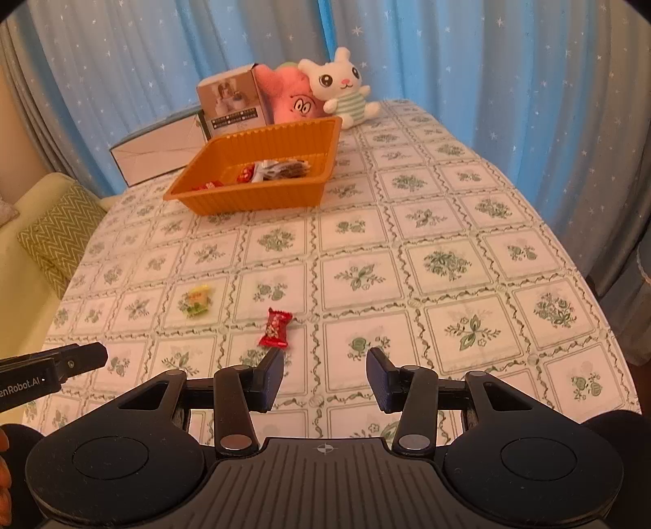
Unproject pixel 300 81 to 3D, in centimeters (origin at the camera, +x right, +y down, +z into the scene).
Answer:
(-5.4, -44.4, 57.2)

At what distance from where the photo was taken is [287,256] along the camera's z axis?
37.9 centimetres

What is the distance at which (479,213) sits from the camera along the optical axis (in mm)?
368

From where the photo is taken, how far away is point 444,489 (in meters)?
0.042

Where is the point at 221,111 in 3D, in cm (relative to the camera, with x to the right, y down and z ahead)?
(-23.4, -38.5, 58.6)

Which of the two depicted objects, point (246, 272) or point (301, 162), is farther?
point (301, 162)

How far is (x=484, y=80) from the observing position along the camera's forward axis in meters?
0.656

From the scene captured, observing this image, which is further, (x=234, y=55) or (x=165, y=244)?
(x=234, y=55)

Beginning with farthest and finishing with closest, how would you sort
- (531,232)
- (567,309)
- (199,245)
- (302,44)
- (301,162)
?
(302,44), (301,162), (199,245), (531,232), (567,309)

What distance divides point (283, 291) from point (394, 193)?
224 millimetres

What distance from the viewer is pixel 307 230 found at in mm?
404

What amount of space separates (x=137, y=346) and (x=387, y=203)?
0.387 metres

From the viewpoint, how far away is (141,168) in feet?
2.091

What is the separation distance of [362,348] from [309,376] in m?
0.055

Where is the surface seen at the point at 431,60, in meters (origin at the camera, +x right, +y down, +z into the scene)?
(0.306, -0.633, 0.663)

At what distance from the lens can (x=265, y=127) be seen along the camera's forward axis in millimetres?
521

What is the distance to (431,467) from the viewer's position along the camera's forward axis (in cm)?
4.9

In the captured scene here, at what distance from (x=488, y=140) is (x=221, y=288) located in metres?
0.898

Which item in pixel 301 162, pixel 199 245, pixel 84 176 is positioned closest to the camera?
pixel 199 245

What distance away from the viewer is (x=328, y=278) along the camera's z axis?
342 millimetres

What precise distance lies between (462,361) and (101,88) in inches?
57.75

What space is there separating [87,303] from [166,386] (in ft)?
1.561

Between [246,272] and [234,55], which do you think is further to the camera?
[234,55]
